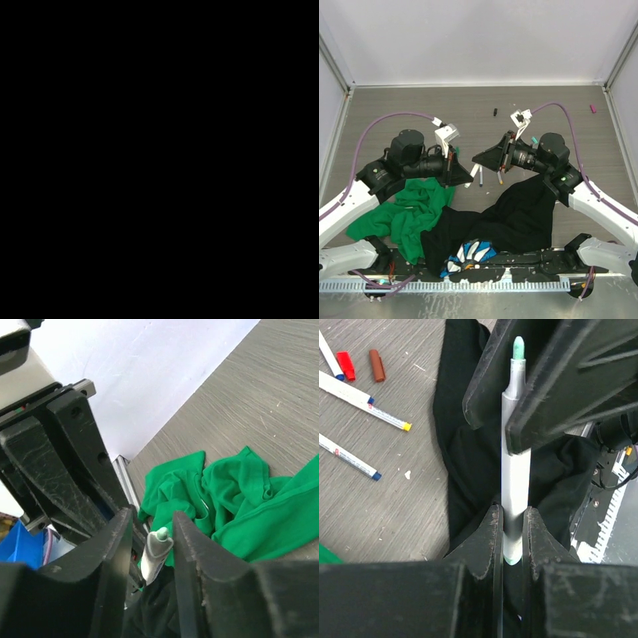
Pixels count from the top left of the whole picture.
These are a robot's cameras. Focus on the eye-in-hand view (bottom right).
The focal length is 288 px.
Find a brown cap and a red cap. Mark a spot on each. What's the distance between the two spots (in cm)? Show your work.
Brown cap: at (377, 365), depth: about 35.7 cm
Red cap: at (347, 365), depth: about 34.0 cm
Difference across the image: about 2.9 cm
Depth difference = 35.7 - 34.0 = 1.7 cm
Total distance = sqrt(difference across the image^2 + depth difference^2) = sqrt(2.9^2 + 1.7^2) = 3.4 cm
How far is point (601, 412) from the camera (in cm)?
11.9
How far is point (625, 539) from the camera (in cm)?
50.3
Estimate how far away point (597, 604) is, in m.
0.031
